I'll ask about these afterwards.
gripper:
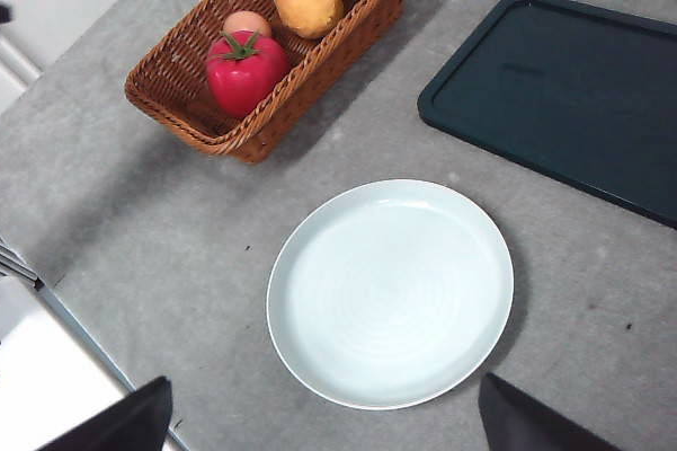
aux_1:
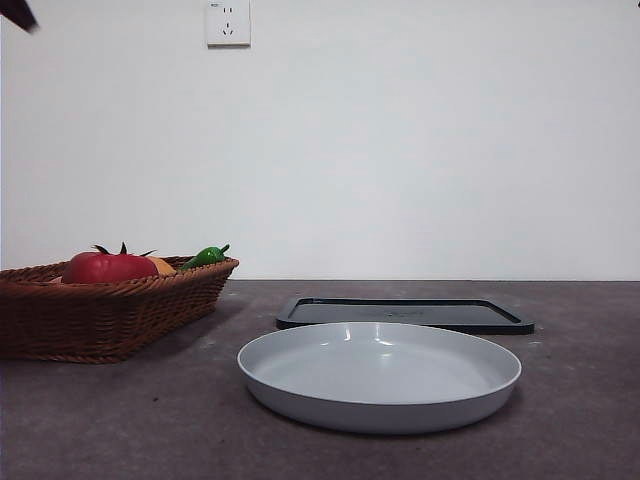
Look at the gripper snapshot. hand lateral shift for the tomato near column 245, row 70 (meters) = 0.073 left
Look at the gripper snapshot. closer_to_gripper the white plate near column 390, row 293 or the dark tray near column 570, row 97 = white plate
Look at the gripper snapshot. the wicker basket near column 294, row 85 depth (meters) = 0.443
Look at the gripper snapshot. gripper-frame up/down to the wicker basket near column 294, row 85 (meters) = 0.061 up
